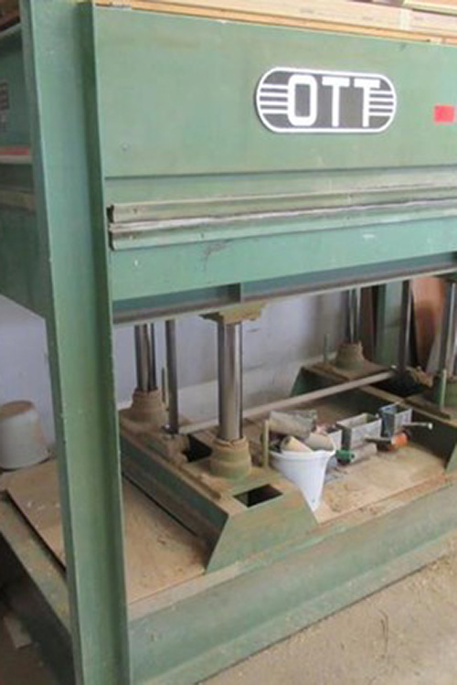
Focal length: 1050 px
Of the metal guide rod at [294, 401] and the black oval logo badge at [325, 101], the one with the larger depth is the metal guide rod.
The estimated depth of the white plastic bucket at [304, 472] from the camera is thirteen feet.
The camera's distance to the wooden plank at [142, 530] comes out to thirteen feet.
